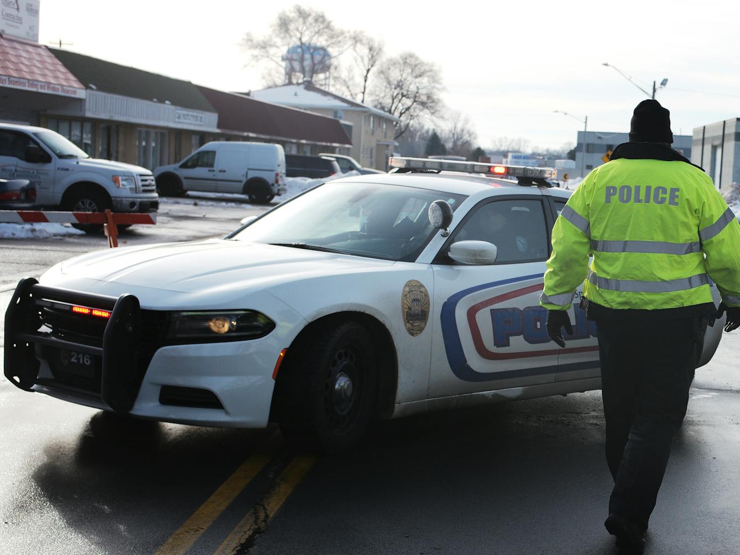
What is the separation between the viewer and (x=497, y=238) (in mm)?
6176

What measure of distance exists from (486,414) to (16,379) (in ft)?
9.64

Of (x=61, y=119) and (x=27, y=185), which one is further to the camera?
(x=61, y=119)

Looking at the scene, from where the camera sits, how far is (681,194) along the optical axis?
13.5 ft

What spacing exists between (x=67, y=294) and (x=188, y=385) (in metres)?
0.84

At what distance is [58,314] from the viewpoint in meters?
5.08

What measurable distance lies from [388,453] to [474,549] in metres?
1.41

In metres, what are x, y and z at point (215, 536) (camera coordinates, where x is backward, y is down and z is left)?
(-4.05, 1.05, 0.63)

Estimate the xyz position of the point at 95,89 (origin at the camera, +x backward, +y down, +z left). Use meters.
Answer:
(-32.05, -6.03, 8.78)

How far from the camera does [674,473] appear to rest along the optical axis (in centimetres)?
538

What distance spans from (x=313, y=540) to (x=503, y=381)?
2.11 metres

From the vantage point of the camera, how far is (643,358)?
4186mm

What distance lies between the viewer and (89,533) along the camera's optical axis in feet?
13.2

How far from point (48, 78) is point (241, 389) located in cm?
2682

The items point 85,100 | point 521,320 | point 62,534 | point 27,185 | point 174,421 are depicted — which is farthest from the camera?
point 85,100

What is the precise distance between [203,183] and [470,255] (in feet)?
98.0

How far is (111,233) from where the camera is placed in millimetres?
12710

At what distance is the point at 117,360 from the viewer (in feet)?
15.2

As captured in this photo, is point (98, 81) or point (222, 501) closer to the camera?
point (222, 501)

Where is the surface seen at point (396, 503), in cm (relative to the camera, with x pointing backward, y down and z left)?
(-461, 104, -12)

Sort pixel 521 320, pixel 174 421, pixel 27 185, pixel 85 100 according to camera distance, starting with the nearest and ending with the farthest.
pixel 174 421 → pixel 521 320 → pixel 27 185 → pixel 85 100

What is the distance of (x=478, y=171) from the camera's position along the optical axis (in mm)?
7041

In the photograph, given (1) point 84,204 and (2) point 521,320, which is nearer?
(2) point 521,320
